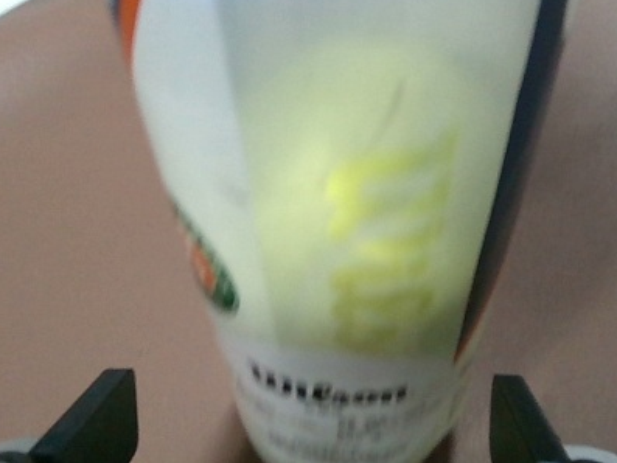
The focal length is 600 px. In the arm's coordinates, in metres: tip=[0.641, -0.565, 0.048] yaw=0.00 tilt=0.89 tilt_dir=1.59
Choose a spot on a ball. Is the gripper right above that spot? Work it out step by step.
Ball: pixel (373, 202)
Going straight down, the gripper lands at: (315, 411)
Gap right in the image ~ 0.017 m
Gap up in the image ~ -0.008 m, after correcting for the viewing angle (in raw pixels, the point is above the landing spot)
Image right, in the arm's axes = (cos(yaw), sin(yaw)) = (cos(0.00), sin(0.00)) = (1.000, 0.000)
Image up, in the arm's axes = (-sin(yaw), cos(yaw)) = (0.000, 1.000)
Move = gap right * image right + gap up * image up = 0.017 * (1.000, 0.000) + (-0.008) * (0.000, 1.000) = (0.017, -0.008) m
Target = tip + move = (0.641, -0.565) + (0.017, -0.008) = (0.658, -0.573) m
Length of the move = sqrt(0.017**2 + (-0.008)**2) = 0.019 m
Lined up (within 0.02 m)? 0.019 < 0.02, so yes
